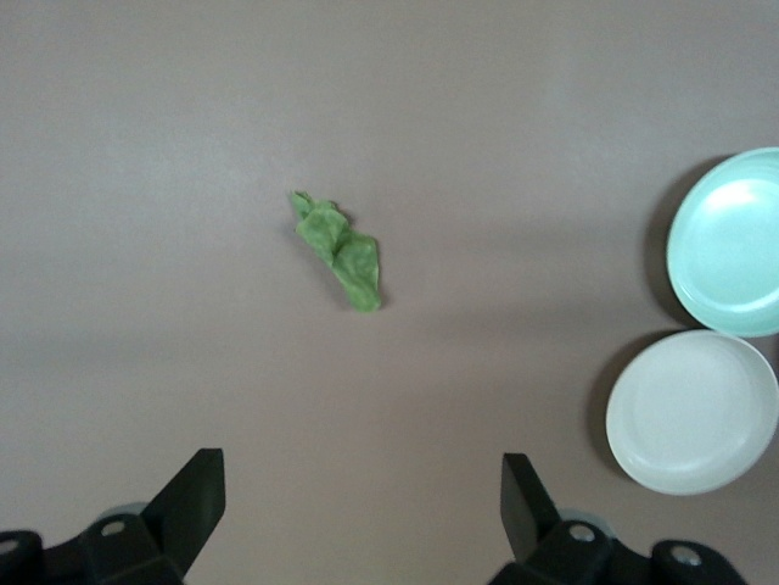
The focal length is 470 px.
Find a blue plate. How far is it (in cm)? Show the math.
Location: (723, 238)
Opposite edges: (723, 162), (723, 332)
Size in the image = 332 - 162 = 170 px
Physical size ~ 18.3 cm
Depth = focal length * physical size / size in the image = 470 * 18.3 / 170 = 50.6 cm
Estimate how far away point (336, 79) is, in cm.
47.7
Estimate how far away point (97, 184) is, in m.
0.490
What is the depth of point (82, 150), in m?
0.483
